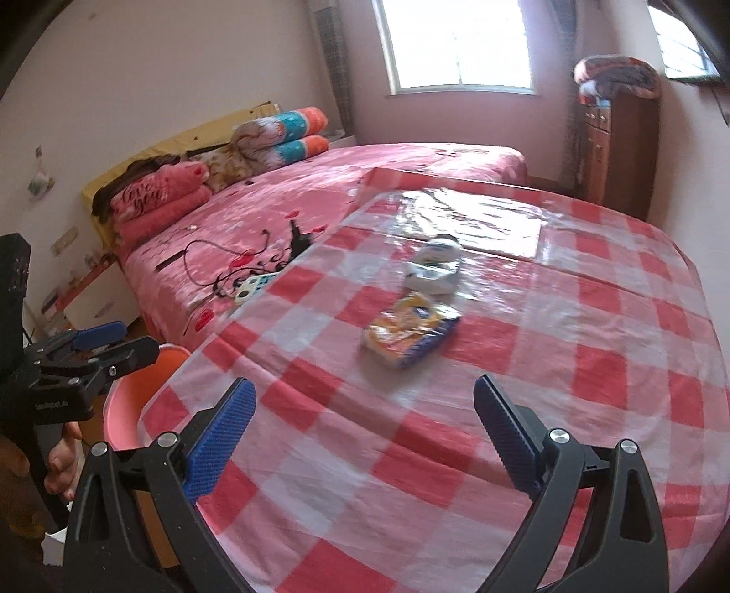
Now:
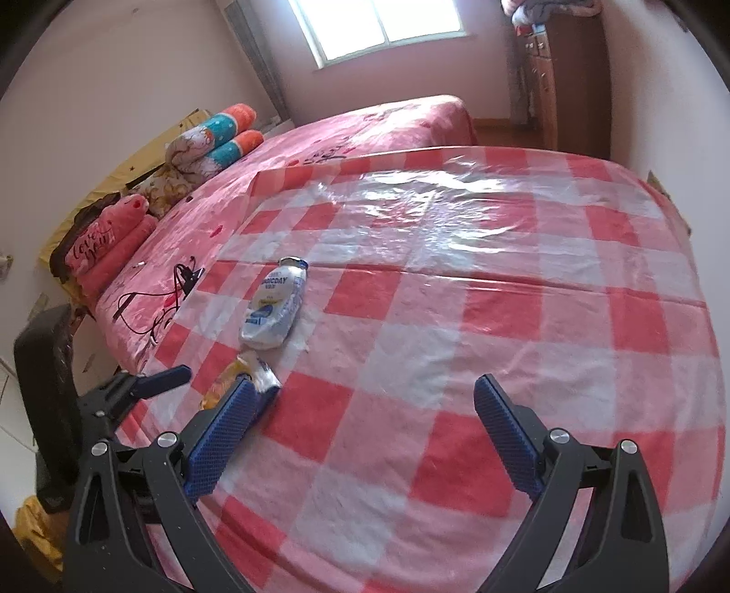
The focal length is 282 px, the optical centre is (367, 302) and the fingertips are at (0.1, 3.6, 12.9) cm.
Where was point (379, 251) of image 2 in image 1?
[510, 249]
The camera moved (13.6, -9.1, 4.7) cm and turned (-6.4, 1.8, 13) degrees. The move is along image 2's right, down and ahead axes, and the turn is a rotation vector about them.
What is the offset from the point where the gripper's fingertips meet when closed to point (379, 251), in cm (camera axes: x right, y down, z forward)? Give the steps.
In image 1: (510, 249)
Lens distortion: too large to triangulate
Depth: about 26.1 cm
Right of the camera = (x - centre x) * depth / focal length = (379 - 367) * 26.1 / 282 = 1.1 cm
Down from the camera = (y - centre y) * depth / focal length = (251 - 302) * 26.1 / 282 = -4.7 cm
From the fingertips = (right, down, depth) - fingertips = (1.1, -4.7, 26.1) - (0.1, 3.6, 12.9) = (1.0, -8.3, 13.2) cm
Would closing now pinch that exact spot? no
